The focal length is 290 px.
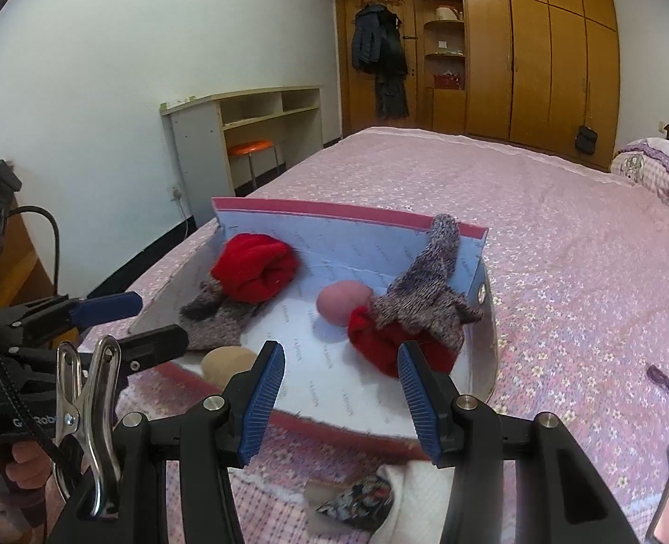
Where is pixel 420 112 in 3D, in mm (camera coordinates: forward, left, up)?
(2657, -906, 1703)

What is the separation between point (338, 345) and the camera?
236 millimetres

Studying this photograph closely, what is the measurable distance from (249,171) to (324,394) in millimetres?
1806

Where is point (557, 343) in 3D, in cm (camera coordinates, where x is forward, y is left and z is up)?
(20.5, -20.7, -6.6)

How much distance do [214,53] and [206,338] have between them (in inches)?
70.04

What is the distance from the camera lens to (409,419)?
181 mm

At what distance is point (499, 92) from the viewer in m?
1.84

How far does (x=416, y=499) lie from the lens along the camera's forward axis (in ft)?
0.38

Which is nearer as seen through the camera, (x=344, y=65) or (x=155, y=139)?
(x=155, y=139)

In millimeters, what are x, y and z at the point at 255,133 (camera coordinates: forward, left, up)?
(1703, 526, 909)

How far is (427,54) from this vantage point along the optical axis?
220.5cm

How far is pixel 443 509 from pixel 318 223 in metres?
0.24

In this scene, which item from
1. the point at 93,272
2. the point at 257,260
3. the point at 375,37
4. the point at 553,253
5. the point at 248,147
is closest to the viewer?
the point at 257,260

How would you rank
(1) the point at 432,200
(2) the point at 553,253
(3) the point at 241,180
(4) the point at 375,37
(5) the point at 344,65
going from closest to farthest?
(2) the point at 553,253
(1) the point at 432,200
(3) the point at 241,180
(4) the point at 375,37
(5) the point at 344,65

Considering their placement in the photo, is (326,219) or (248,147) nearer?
(326,219)

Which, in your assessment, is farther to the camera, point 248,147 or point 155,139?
point 248,147

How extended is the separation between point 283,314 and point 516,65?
275.4cm

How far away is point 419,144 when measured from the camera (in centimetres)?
90.1

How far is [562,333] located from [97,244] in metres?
1.51

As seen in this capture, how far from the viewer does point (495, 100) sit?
190.0 cm

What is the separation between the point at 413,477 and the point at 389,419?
0.193 feet

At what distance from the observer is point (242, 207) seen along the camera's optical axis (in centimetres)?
27.8

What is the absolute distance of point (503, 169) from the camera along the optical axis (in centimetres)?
68.3
